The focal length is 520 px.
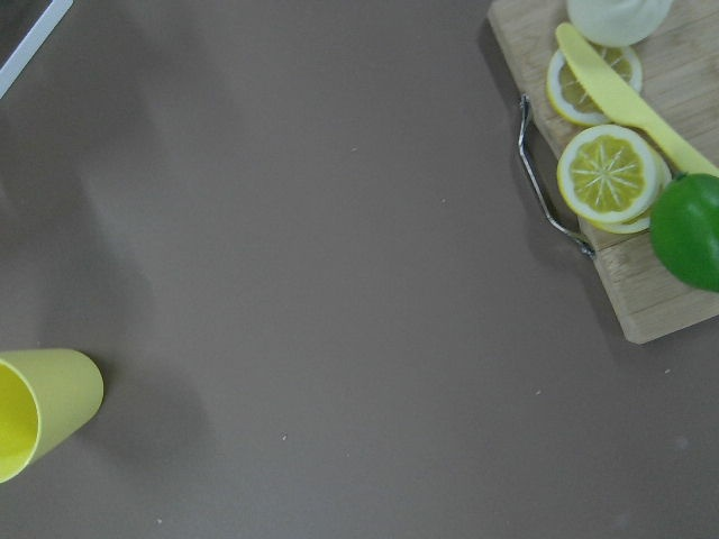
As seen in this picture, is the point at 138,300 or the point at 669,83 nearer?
the point at 669,83

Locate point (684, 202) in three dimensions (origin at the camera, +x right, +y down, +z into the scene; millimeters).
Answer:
(178, -38, 286)

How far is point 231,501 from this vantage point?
0.365 meters

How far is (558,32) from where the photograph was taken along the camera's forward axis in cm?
32.4

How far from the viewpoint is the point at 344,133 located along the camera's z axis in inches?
14.06

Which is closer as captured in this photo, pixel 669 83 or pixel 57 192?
pixel 669 83

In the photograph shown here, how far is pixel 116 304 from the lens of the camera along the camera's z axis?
0.370 metres

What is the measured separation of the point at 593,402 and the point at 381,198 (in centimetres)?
19.6

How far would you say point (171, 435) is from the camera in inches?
14.47

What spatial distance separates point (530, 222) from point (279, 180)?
17.2 centimetres

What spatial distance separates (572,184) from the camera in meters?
0.313

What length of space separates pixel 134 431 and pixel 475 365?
0.243 metres

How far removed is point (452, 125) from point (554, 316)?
0.144 metres

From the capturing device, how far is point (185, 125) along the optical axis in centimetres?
36.6

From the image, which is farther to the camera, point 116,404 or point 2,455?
point 116,404

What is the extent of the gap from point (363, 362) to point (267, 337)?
6.8 centimetres

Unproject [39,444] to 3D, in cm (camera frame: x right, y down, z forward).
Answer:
(-17.8, 9.6, 29.0)

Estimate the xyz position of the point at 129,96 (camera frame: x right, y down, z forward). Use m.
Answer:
(-0.163, -0.125, 0.369)

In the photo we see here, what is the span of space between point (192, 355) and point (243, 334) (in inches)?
1.55

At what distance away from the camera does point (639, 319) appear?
32.5 cm

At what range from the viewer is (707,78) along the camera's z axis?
0.324 metres
